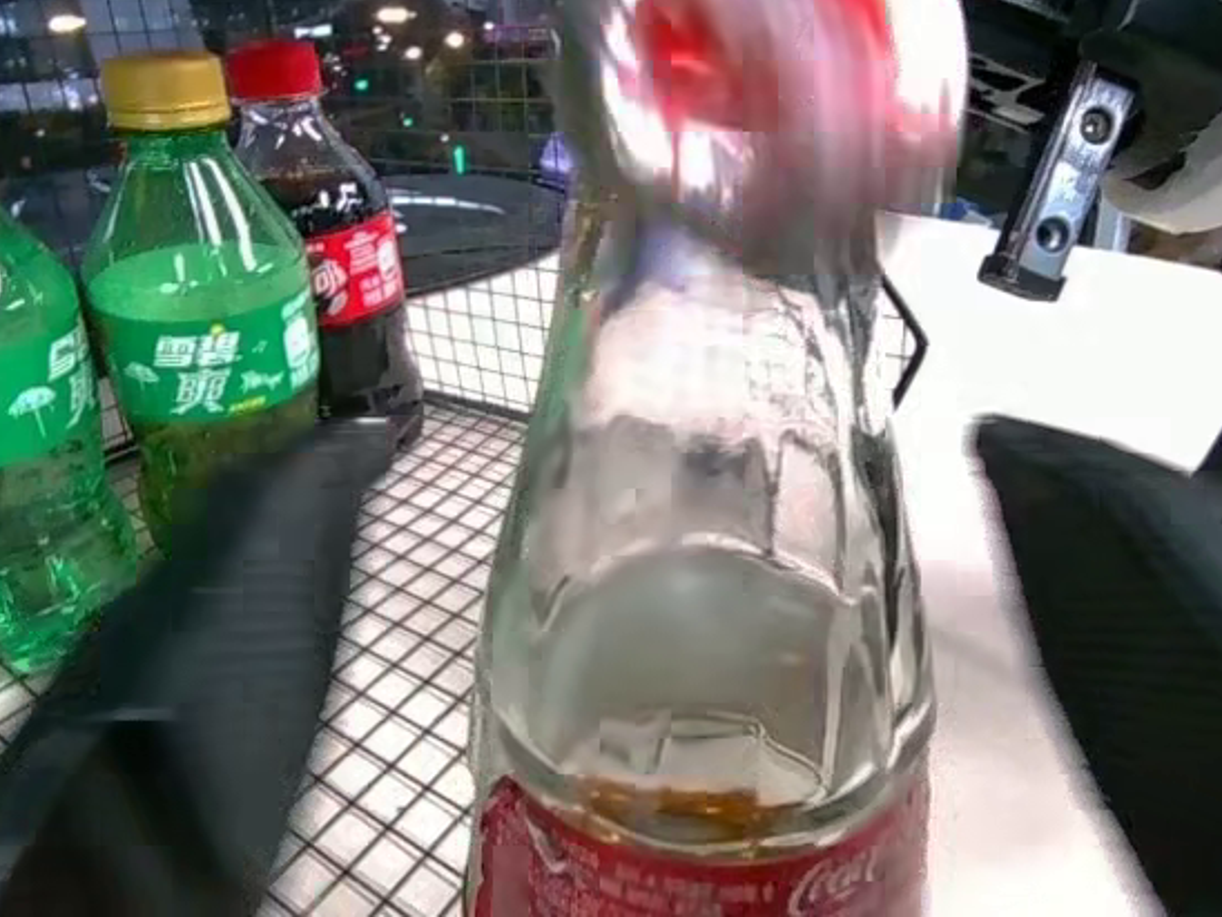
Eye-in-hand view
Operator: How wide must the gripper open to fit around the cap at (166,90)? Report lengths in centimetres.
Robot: About 1.9 cm
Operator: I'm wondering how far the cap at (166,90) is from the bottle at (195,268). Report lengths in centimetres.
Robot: About 4.6 cm
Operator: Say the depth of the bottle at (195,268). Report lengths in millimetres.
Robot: About 235 mm
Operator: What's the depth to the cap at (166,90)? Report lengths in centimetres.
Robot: About 22.5 cm
